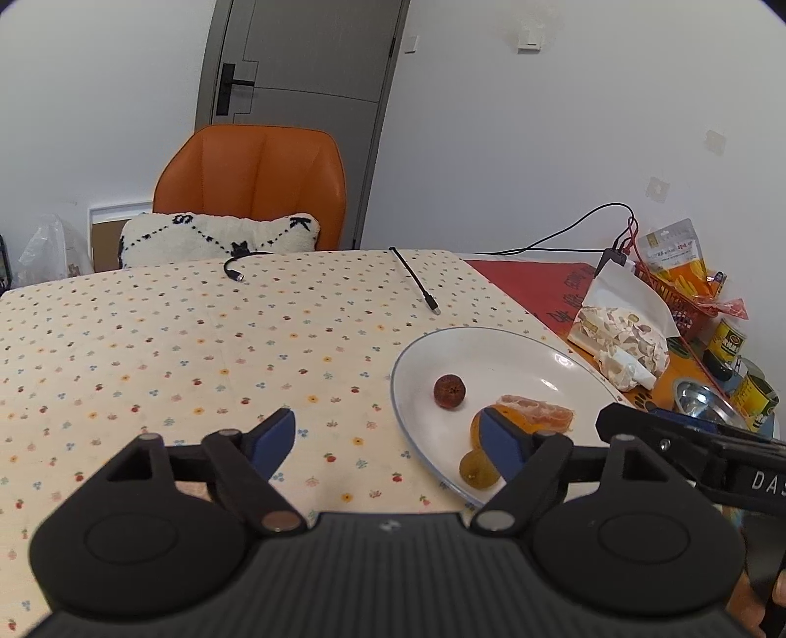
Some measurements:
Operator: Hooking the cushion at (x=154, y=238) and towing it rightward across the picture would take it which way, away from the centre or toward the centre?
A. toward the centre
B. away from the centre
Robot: A. toward the centre
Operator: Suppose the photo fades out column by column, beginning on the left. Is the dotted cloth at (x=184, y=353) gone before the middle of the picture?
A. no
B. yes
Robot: B. yes
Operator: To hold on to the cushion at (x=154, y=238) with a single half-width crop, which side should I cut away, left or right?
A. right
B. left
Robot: A. right
